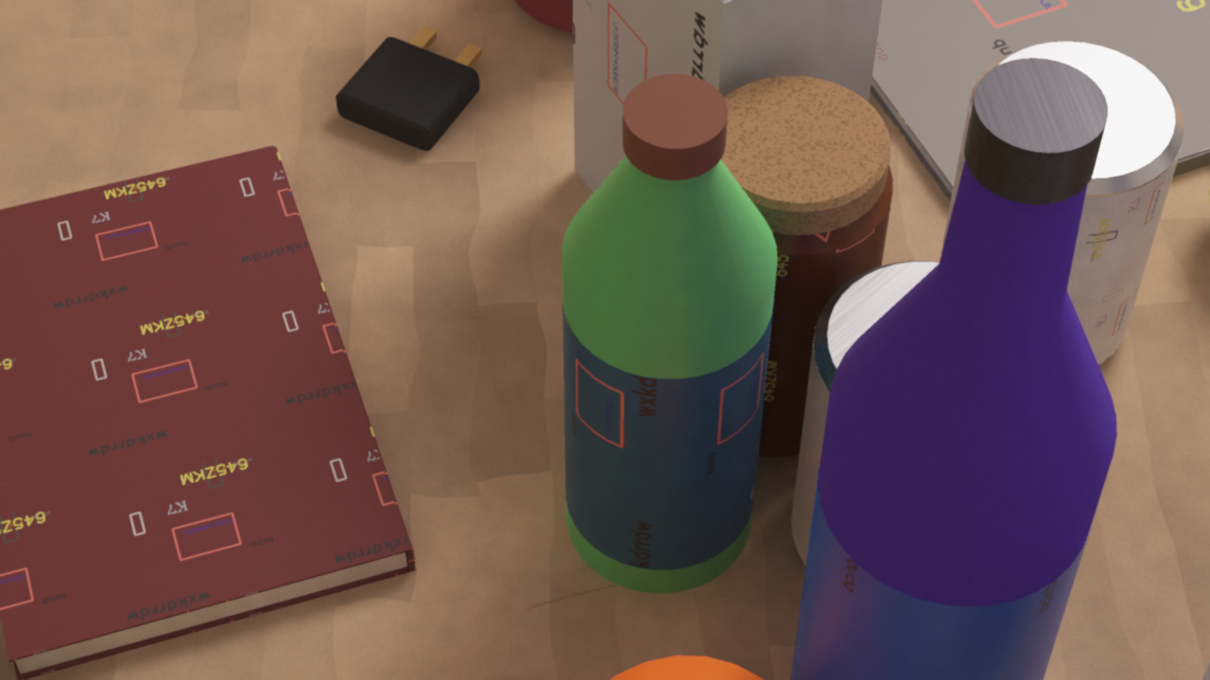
[INFO] the book located at (176, 417) camera depth: 31 inches
[INFO] distance between the plug located at (410, 90) and the bottle located at (665, 348): 11 inches
[INFO] the surface at (1080, 104) camera distance: 20 inches
[INFO] farther from camera (the surface at (609, 360) vs the surface at (439, 139)): The surface at (439, 139)
[INFO] the surface at (1167, 535) depth: 31 inches
[INFO] the plug located at (410, 90) distance from lens: 35 inches
